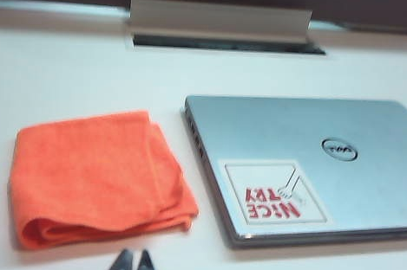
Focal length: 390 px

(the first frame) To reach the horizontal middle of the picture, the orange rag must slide right.
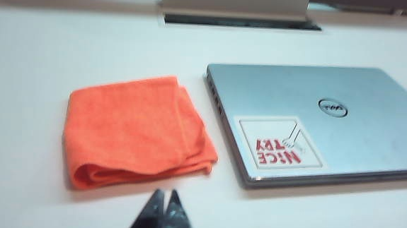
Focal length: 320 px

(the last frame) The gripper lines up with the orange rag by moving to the left.
